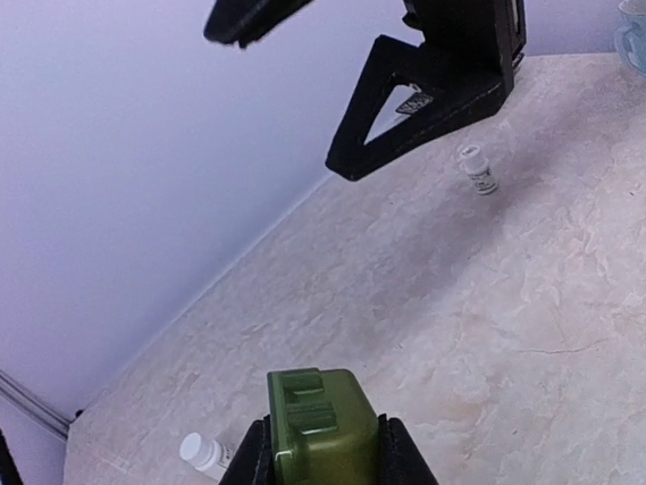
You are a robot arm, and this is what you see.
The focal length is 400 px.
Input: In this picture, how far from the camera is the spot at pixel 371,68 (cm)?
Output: The spot at pixel 371,68 sits about 17.2 centimeters away.
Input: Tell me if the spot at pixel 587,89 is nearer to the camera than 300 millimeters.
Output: no
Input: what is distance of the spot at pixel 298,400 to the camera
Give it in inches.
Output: That's 3.4 inches.
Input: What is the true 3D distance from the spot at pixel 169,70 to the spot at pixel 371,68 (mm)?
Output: I get 540 millimeters.
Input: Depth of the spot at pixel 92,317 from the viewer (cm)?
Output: Approximately 63.3 centimeters.
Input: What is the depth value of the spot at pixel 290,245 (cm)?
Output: Depth: 61.6 centimeters.
